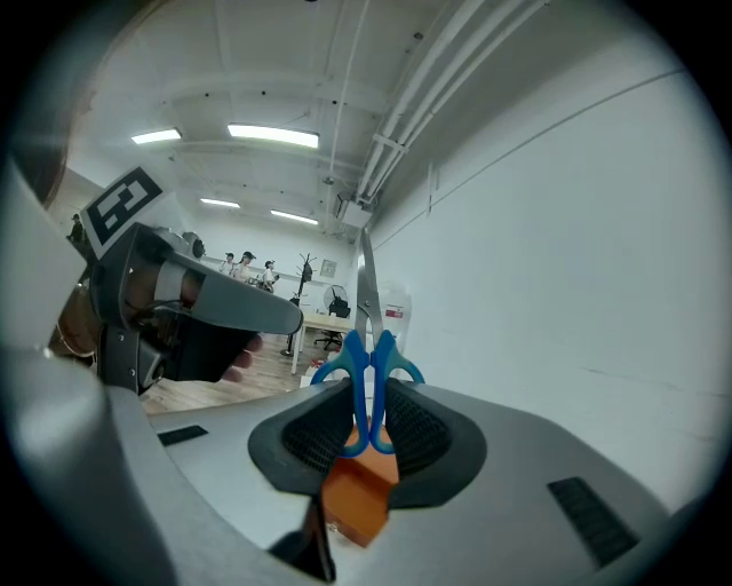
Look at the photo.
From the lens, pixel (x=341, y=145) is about two hundred forty centimetres away.
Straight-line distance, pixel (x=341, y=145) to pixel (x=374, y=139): one hundred forty-four centimetres.
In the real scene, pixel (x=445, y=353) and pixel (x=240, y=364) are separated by one hundred eleven centimetres, point to point.
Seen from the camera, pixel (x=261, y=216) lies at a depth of four hundred seventy-nine centimetres.
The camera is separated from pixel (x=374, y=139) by one hundred forty-three centimetres.
